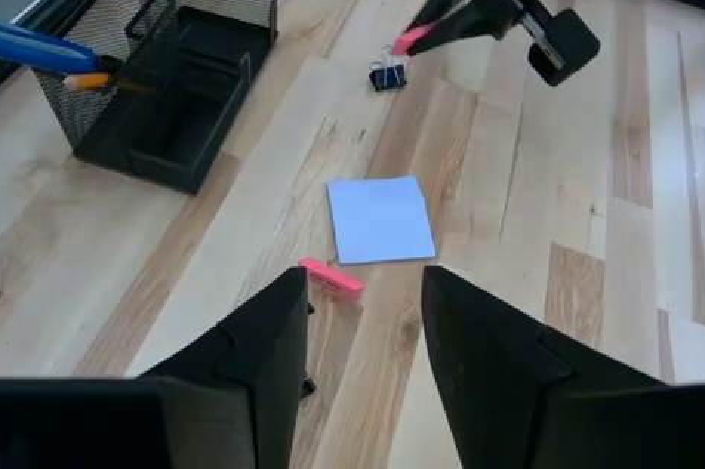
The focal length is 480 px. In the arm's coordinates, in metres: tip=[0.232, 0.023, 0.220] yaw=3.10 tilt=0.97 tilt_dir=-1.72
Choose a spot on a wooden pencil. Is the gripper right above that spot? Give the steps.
Wooden pencil: pixel (94, 80)
Spot straight below the gripper: (283, 449)
Offset right in the image ≈ -0.134 m
Offset up in the image ≈ 0.181 m
Image right, in the arm's axes = (cos(yaw), sin(yaw)) = (cos(3.10), sin(3.10)) = (-0.999, 0.042)
Image up, in the arm's axes = (-sin(yaw), cos(yaw)) = (-0.042, -0.999)
Move = offset right × image right + offset up × image up = -0.134 × (-0.999, 0.042) + 0.181 × (-0.042, -0.999) = (0.126, -0.186) m
Goal = tip + move = (0.232, 0.023) + (0.126, -0.186) = (0.358, -0.163) m
Length of the move = √(0.126² + (-0.186)²) = 0.225 m
Lined up (within 0.02 m)? 0.225 ≥ 0.02, so no
